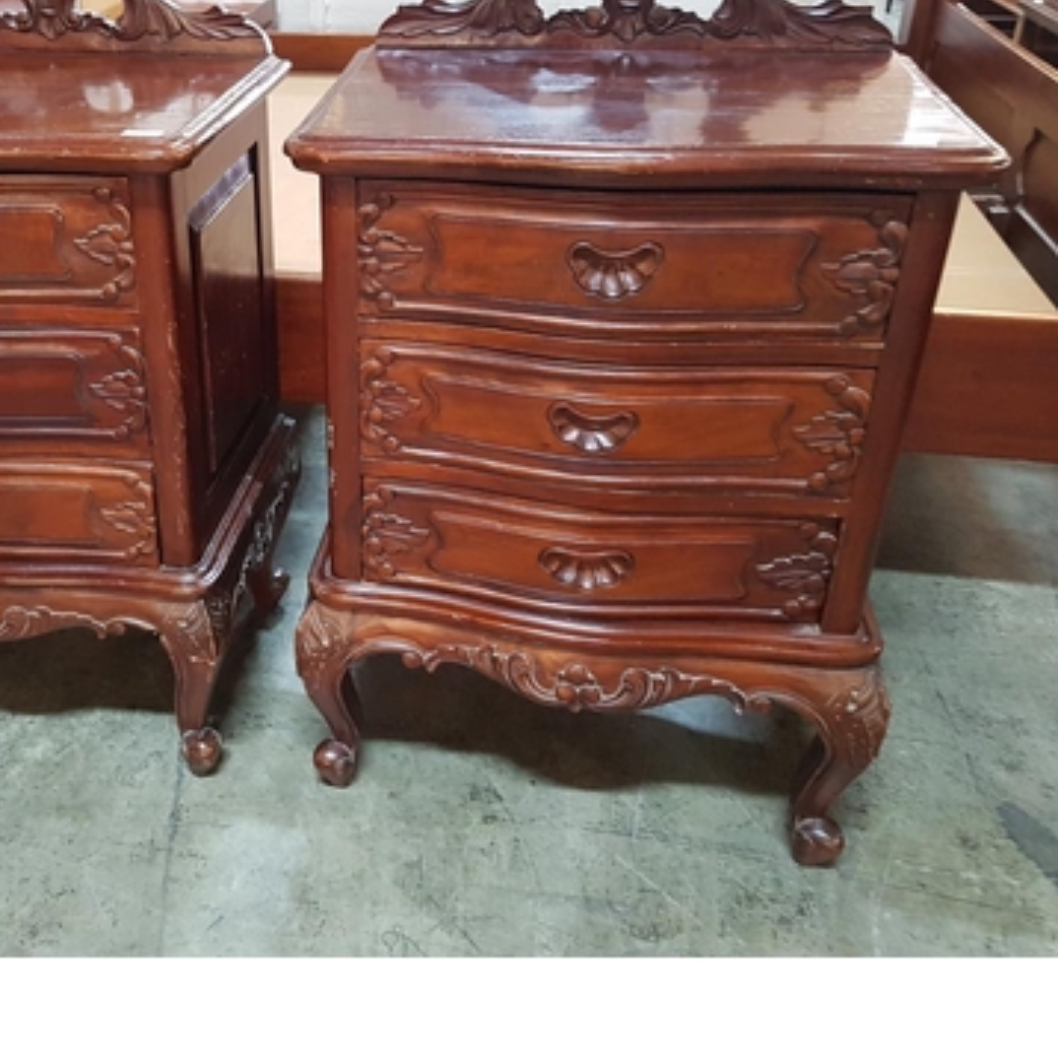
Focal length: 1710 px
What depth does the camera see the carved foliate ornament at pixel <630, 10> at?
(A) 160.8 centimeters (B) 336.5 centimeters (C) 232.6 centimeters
A

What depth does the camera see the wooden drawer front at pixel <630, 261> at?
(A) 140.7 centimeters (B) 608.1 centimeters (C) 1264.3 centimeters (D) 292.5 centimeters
A

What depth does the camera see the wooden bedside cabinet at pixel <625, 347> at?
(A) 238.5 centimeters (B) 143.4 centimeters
B

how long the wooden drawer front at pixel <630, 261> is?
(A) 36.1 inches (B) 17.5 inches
B

